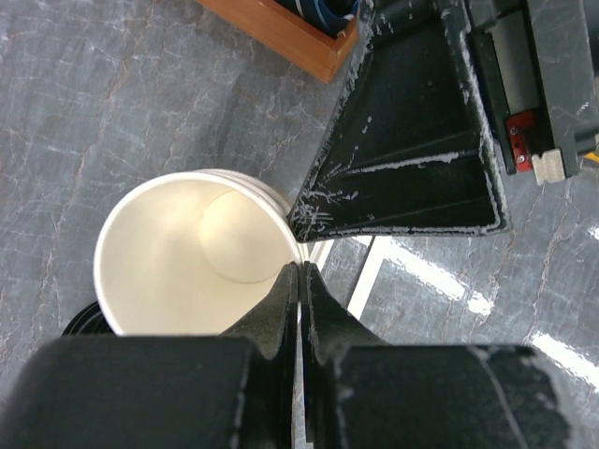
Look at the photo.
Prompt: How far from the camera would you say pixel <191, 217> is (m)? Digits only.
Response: 0.190

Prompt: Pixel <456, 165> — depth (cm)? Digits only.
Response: 10.4

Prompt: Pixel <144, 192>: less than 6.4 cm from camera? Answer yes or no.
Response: no

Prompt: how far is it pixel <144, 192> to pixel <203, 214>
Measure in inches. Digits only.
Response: 1.9

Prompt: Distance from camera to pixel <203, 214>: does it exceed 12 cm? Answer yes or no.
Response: yes

